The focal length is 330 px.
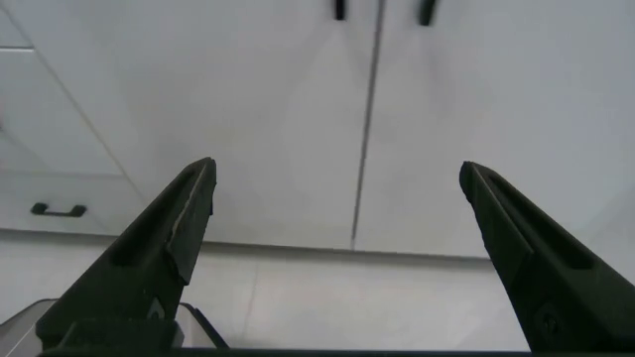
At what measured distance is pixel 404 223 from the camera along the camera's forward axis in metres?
0.571

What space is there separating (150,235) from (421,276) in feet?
2.208

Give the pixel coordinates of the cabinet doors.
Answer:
(298, 119)

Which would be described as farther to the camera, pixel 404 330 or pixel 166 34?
pixel 404 330

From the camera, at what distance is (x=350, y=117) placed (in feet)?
1.351

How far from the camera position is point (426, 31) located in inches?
12.94

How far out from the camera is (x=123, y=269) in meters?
0.074

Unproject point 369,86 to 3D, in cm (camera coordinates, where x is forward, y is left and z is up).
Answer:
(37.9, -6.2, 10.7)

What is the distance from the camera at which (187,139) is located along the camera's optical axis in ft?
1.502

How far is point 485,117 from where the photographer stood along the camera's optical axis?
39.7cm

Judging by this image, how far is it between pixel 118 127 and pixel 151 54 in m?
0.139

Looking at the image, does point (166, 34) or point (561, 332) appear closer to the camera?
point (561, 332)

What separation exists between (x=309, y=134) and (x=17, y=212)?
1.950ft

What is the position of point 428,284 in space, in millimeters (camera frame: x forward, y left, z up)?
(665, -228, -217)

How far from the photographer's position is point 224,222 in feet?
1.974

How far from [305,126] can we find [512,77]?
246mm

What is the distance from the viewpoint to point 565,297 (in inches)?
2.87

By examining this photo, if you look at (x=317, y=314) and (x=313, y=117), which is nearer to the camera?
(x=313, y=117)
